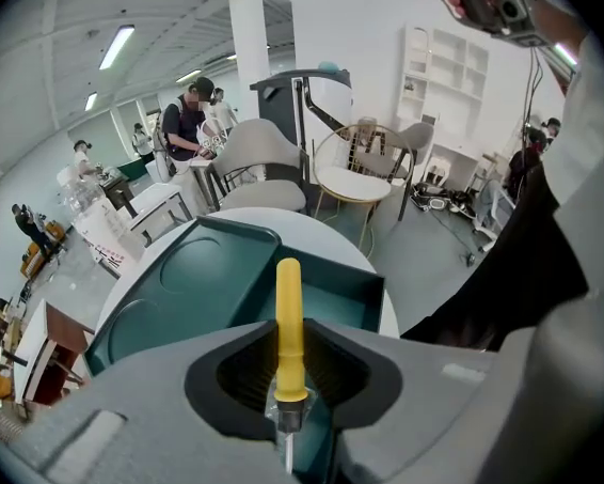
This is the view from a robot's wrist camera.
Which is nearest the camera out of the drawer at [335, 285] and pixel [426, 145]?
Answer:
drawer at [335, 285]
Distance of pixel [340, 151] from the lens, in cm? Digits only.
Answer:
108.0
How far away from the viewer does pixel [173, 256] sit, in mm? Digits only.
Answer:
169
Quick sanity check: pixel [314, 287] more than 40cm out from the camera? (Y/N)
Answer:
N.
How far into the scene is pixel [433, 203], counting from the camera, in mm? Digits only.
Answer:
1396
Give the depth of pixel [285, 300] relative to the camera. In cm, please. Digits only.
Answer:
11.6
